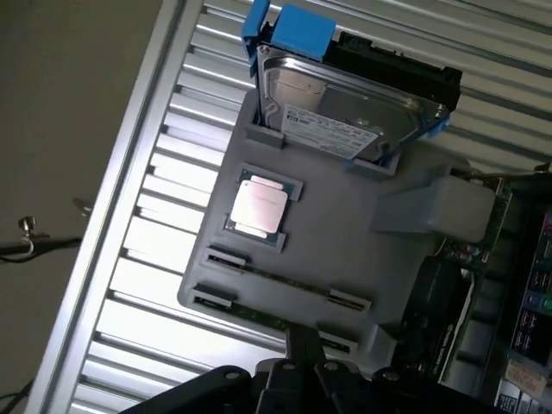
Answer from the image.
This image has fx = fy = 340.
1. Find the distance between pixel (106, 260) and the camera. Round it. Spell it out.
thirty-one centimetres
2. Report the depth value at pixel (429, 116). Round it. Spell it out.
seventeen centimetres
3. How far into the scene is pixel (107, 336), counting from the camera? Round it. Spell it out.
thirty-one centimetres
